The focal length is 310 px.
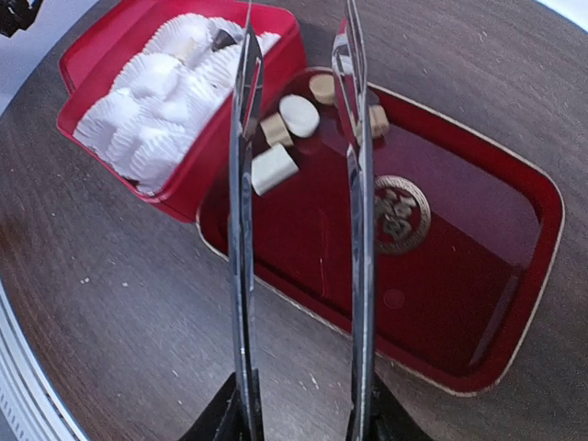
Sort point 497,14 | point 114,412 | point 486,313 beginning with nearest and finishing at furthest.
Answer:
point 486,313 < point 114,412 < point 497,14

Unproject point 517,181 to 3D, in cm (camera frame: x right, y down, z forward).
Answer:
(16.8, -2.8, 19.7)

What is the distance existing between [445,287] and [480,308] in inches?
1.22

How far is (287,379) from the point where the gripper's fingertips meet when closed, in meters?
0.115

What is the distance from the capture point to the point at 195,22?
0.895 feet

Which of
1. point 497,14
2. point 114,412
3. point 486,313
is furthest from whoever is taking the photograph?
point 497,14

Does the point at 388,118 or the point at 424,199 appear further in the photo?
the point at 388,118

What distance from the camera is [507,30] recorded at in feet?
0.792

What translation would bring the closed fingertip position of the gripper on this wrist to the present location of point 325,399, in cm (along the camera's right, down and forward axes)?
(1.7, 6.7, 9.2)

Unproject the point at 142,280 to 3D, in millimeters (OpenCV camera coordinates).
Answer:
(-128, 51, 231)

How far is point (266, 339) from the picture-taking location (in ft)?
0.665

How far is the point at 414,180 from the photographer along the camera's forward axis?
0.701ft

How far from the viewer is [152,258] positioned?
0.770 ft

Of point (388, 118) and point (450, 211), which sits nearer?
point (450, 211)

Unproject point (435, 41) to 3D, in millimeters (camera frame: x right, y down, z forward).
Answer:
(132, -171, 249)

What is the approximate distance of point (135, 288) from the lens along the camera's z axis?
0.755 ft

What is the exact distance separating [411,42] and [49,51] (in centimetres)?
61.7

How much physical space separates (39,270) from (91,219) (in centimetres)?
9.8

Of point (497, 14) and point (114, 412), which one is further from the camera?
point (497, 14)

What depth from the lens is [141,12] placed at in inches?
13.94

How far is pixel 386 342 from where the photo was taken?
0.614 ft

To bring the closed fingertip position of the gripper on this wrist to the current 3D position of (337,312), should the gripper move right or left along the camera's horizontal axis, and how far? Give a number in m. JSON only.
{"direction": "right", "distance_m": 0.024}

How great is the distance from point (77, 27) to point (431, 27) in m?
0.583

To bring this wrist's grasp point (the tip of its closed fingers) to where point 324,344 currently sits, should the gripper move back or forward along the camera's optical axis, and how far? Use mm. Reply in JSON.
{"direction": "forward", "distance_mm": 103}

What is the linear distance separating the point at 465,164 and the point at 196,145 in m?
0.193

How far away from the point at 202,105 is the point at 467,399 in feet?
1.001

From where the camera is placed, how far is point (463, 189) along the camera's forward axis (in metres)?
0.205
